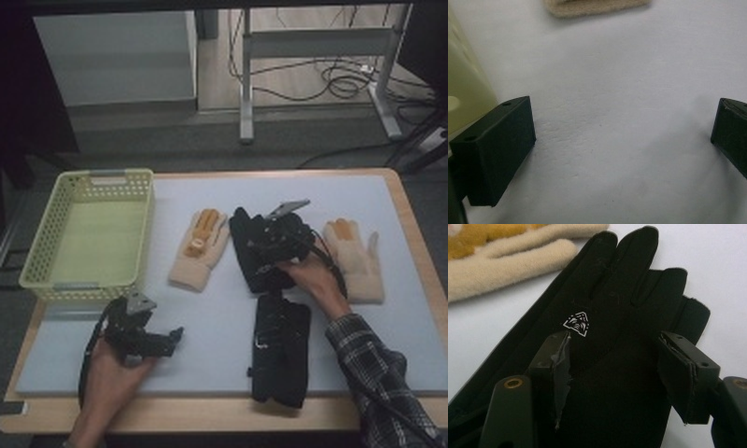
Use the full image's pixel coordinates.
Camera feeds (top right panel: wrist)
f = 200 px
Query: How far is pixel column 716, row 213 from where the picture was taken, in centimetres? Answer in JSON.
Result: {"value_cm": 8.4}
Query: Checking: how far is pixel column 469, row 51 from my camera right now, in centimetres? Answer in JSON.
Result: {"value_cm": 11.2}
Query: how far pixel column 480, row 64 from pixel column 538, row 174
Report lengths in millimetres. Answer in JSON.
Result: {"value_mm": 76}
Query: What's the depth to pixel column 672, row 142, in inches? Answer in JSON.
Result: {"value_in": 3.9}
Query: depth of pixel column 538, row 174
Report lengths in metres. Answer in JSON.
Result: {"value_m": 0.095}
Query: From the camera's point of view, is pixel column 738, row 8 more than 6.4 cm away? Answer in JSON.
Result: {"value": true}
